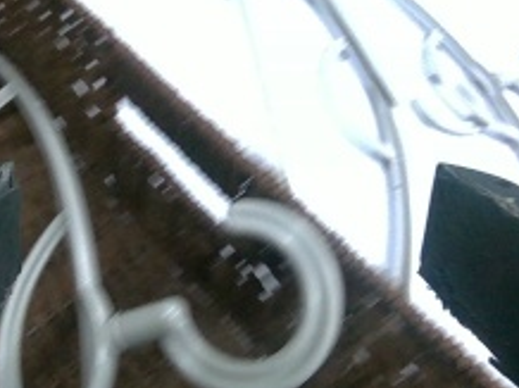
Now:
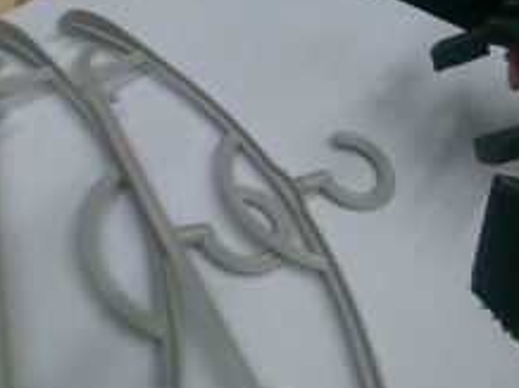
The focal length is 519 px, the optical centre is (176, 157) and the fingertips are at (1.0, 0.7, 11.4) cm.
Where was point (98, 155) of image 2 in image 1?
[327, 29]
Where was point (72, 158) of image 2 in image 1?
[305, 27]
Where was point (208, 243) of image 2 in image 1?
[419, 105]
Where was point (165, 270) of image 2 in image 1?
[391, 114]
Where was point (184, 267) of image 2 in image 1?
[405, 115]
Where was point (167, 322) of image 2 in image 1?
[394, 149]
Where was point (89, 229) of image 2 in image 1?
[327, 76]
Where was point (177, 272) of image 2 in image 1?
[398, 118]
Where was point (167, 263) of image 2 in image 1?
[393, 109]
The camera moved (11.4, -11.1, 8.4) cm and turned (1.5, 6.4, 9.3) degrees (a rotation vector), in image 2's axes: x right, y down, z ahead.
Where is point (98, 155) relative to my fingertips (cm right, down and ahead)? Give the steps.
In image 1: (327, 29)
Lens distortion: small
Corrected for the turn = (327, 29) rotated by (-1.5, -6.4, -9.3) degrees = (245, 29)
Parallax in x = 245 - 98 = 147 px
Pixels from centre = 245 - 176 = 69 px
Depth = (focal length × move right - pixels from centre × move ahead) / parallax = (519 × 11.4 - 69 × 8.4) / 147 = (5916.6 - 579.6) / 147 = 5337 / 147 = 36.3 cm
Right of the camera = (x - centre x) × depth / focal length = (98 - 176) × 36.3 / 519 = -5.5 cm
Down from the camera = (y - centre y) × depth / focal length = (155 - 157) × 36.3 / 519 = -0.1 cm
From the fingertips = (right, down, depth) - fingertips = (-5.5, -0.1, 36.3) - (1.0, 0.7, 11.4) = (-6.5, -0.8, 24.9) cm
Would the fingertips close on that exact spot? no
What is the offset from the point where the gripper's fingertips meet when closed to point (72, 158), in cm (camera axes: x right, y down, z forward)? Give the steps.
In image 1: (305, 27)
Lens distortion: small
Corrected for the turn = (305, 27) rotated by (-1.5, -6.4, -9.3) degrees = (224, 30)
Parallax in x = 224 - 72 = 152 px
Pixels from centre = 224 - 176 = 48 px
Depth = (focal length × move right - pixels from centre × move ahead) / parallax = (519 × 11.4 - 48 × 8.4) / 152 = (5916.6 - 403.2) / 152 = 5513.4 / 152 = 36.3 cm
Right of the camera = (x - centre x) × depth / focal length = (72 - 176) × 36.3 / 519 = -7.3 cm
Down from the camera = (y - centre y) × depth / focal length = (158 - 157) × 36.3 / 519 = 0.1 cm
From the fingertips = (right, down, depth) - fingertips = (-7.3, 0.1, 36.3) - (1.0, 0.7, 11.4) = (-8.3, -0.6, 24.9) cm
Would the fingertips close on that exact spot? no
